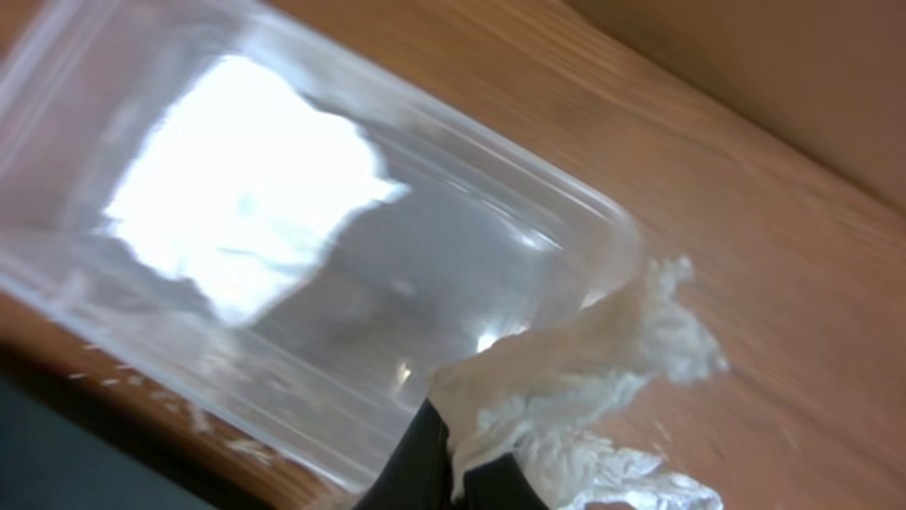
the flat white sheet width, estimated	6.4 inches
